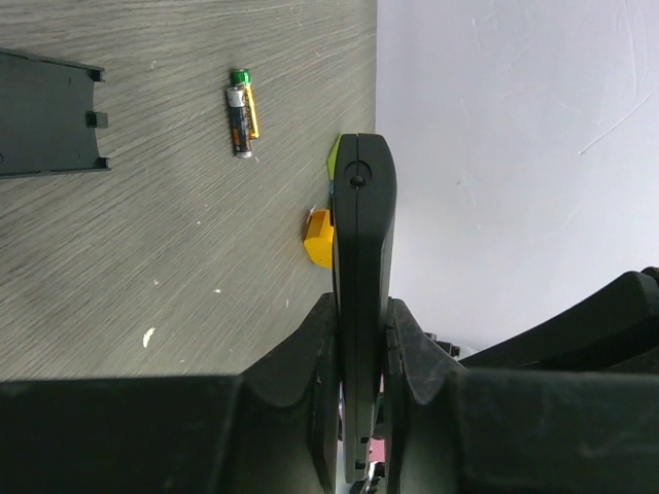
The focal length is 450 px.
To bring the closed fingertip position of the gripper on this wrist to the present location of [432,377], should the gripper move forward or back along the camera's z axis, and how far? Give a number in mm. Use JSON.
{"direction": "back", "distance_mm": 72}

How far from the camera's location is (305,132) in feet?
1.312

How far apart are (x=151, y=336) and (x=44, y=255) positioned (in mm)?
78

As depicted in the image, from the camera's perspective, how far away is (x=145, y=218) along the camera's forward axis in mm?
219

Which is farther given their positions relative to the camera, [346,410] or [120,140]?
[120,140]

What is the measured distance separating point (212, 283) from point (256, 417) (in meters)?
0.249

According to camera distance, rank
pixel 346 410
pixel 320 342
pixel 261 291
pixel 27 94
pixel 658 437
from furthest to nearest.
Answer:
1. pixel 261 291
2. pixel 27 94
3. pixel 346 410
4. pixel 320 342
5. pixel 658 437

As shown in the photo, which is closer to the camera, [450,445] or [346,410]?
[450,445]

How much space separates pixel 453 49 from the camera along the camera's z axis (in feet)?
1.994

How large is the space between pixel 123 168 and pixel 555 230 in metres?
0.678

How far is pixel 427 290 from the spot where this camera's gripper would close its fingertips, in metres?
0.706

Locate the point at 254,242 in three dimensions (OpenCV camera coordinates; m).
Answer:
(-0.054, -0.003, 0.332)

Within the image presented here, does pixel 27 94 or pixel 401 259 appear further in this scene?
pixel 401 259

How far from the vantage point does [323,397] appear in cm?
8.2

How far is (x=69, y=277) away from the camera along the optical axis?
0.181 m

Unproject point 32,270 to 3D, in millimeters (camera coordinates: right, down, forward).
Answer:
(-105, 8, 166)

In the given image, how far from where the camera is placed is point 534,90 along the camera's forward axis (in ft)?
1.981

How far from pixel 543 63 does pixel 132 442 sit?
685mm

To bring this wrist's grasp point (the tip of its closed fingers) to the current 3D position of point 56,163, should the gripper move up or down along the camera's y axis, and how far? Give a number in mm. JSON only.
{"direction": "up", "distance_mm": 49}

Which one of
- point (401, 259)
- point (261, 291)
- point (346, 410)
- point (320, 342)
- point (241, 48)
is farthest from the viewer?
point (401, 259)

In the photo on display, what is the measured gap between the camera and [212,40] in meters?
0.251

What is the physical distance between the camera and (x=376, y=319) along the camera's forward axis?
0.102 m

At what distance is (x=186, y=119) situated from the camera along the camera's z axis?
23.9 cm

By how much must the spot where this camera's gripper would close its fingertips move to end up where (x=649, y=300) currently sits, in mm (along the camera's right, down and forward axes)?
(105, 0, 0)

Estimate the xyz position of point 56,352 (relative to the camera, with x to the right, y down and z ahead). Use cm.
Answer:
(-10.5, 4.1, 18.0)

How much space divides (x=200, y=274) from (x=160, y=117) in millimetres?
92

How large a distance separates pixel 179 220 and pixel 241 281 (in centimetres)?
8.6
